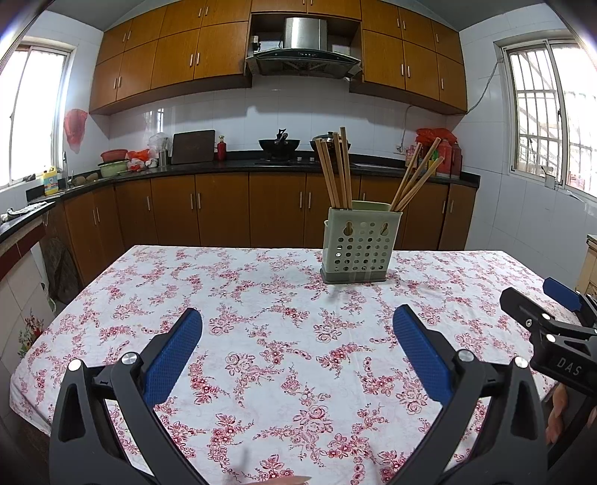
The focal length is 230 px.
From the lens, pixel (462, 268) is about 488 mm away.
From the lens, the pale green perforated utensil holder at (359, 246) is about 398 mm away.
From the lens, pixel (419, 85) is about 1409 mm away.
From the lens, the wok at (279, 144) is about 1527 mm away.
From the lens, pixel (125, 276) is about 374 mm away.
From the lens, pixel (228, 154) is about 1889 mm away.
